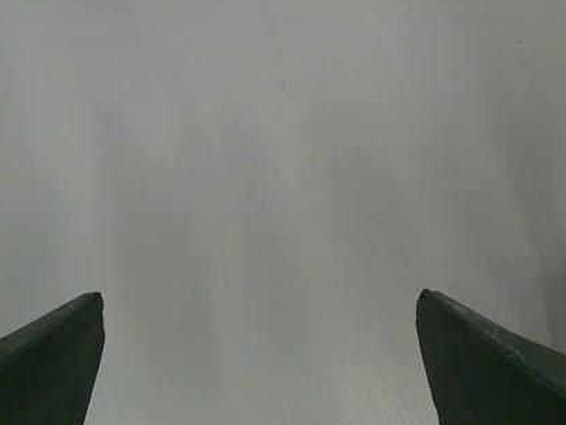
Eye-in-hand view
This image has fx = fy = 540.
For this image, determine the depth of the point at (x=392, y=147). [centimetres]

32.8cm

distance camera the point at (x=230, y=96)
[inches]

13.3in

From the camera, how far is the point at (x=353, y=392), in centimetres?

30.4cm

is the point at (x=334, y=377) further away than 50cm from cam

no

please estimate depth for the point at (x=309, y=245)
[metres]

0.320m

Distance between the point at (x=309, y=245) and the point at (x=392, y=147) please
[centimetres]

7.7cm

